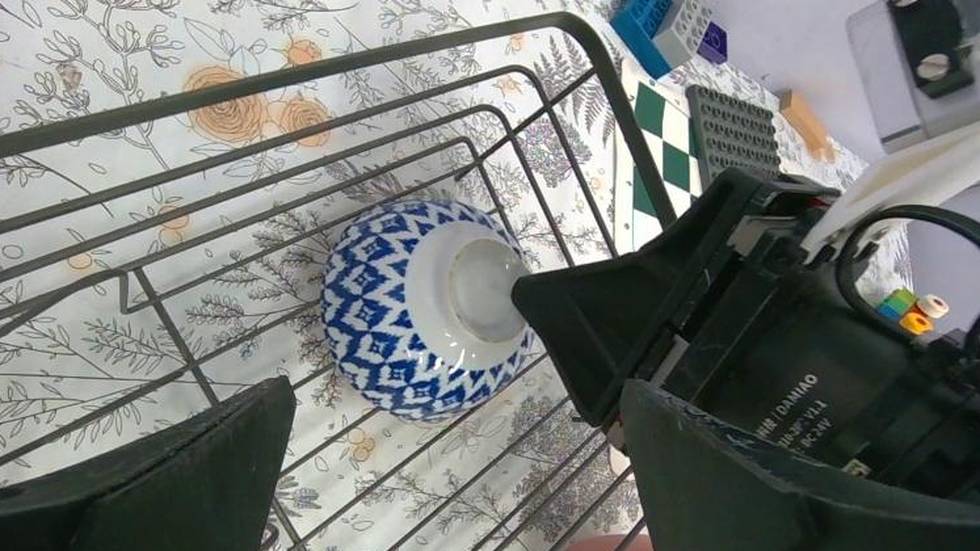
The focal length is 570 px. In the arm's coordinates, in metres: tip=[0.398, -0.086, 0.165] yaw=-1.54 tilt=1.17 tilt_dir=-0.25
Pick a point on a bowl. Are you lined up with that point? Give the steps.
Bowl: at (428, 333)
Where the gripper would land if lowered straight down: (282, 414)
Error right in the picture ≈ 0.040 m
Error up in the picture ≈ 0.033 m
Picture right, in the arm's axes = (cos(yaw), sin(yaw)) = (cos(-1.54), sin(-1.54)) = (0.031, -1.000)
Picture up, in the arm's axes = (-sin(yaw), cos(yaw)) = (1.000, 0.031)
Move = error right · picture right + error up · picture up = 0.040 · (0.031, -1.000) + 0.033 · (1.000, 0.031) = (0.034, -0.039) m
Target = tip + move = (0.398, -0.086) + (0.034, -0.039) = (0.432, -0.125) m
Distance to move = √(0.034² + (-0.039)²) = 0.052 m
Lined up (within 0.02 m)? 0.052 ≥ 0.02, so no
